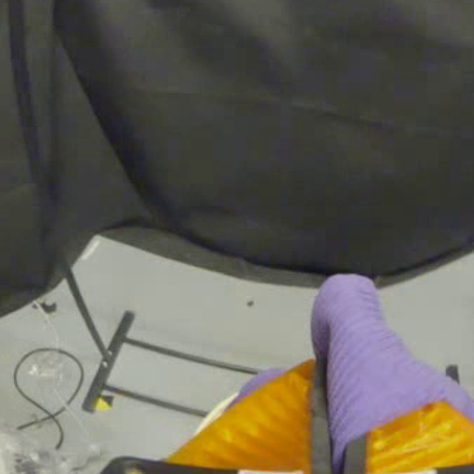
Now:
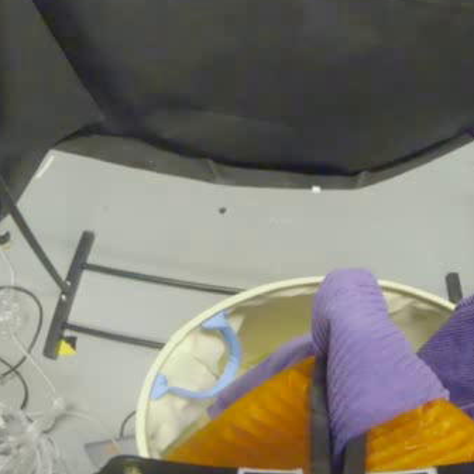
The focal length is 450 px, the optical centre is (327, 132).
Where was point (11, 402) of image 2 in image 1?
[47, 442]
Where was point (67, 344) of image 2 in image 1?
[103, 402]
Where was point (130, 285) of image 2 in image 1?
[164, 359]
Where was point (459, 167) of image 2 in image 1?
[468, 272]
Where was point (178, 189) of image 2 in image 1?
[212, 280]
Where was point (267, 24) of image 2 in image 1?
[300, 145]
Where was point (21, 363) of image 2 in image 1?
[60, 412]
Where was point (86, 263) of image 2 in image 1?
[126, 337]
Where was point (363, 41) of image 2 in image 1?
[384, 162]
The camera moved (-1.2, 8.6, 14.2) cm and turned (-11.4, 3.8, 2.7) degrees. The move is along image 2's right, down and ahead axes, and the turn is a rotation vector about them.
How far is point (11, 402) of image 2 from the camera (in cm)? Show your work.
Same point in image 1: (47, 442)
Lens distortion: too large to triangulate
Estimated depth ≈ 57.2 cm
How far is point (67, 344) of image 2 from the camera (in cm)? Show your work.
Same point in image 1: (103, 402)
Lens distortion: too large to triangulate
Estimated depth ≈ 71.8 cm
